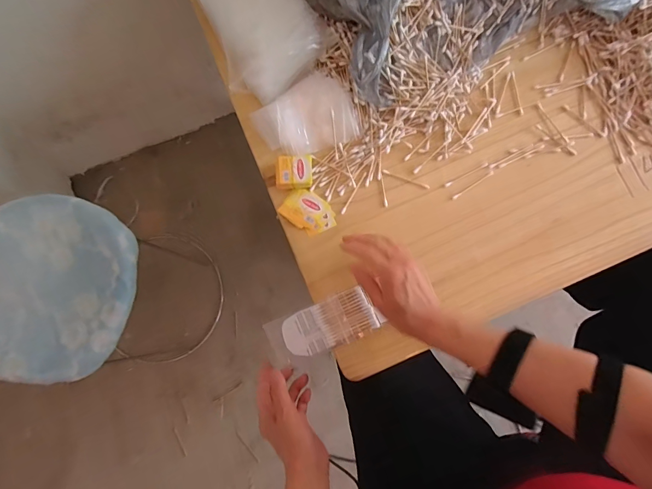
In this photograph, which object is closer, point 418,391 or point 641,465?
point 641,465

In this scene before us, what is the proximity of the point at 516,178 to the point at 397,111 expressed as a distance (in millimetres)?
191

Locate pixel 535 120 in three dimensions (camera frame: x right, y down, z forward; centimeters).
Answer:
(30.1, -17.9, 51.6)

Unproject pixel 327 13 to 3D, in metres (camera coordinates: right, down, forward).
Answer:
(0.003, -0.342, 0.530)

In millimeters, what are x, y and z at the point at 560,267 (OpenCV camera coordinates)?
(319, 32, 487)

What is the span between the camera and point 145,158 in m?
1.03

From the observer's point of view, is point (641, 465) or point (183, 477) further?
point (183, 477)

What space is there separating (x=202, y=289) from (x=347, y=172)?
24.86 inches

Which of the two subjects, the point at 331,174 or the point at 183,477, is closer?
the point at 331,174

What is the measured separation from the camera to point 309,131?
512 mm

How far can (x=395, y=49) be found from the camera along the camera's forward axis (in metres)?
0.51

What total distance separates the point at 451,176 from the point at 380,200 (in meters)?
0.10

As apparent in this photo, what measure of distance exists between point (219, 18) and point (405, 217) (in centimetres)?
37.2

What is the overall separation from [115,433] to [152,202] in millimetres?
613

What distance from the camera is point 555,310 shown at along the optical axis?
36.94 inches

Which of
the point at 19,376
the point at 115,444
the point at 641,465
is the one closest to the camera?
the point at 641,465

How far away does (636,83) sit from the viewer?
50.2 cm

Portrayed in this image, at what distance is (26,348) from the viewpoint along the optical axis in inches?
21.71

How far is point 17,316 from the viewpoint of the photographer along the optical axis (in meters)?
0.56

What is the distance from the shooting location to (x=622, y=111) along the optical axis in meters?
0.51

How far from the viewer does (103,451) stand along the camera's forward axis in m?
0.87

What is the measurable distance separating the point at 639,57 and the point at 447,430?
0.57 m

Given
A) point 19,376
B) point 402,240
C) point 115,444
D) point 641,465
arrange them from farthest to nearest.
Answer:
1. point 115,444
2. point 19,376
3. point 402,240
4. point 641,465
